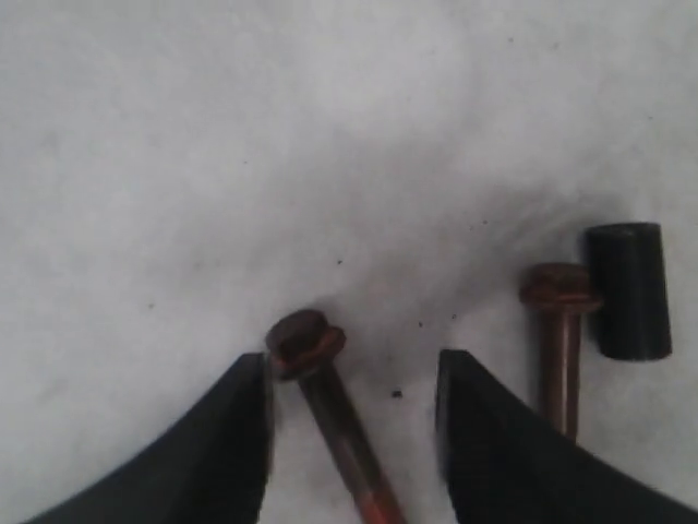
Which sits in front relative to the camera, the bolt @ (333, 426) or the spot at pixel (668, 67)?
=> I'd say the bolt @ (333, 426).
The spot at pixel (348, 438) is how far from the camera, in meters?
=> Estimated at 0.138 m.
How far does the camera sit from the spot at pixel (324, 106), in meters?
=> The spot at pixel (324, 106) sits about 0.150 m away.
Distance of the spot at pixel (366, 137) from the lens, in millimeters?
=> Around 152 mm.
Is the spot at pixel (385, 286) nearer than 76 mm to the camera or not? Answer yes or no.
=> no
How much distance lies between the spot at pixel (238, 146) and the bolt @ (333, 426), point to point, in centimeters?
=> ~7.7 cm
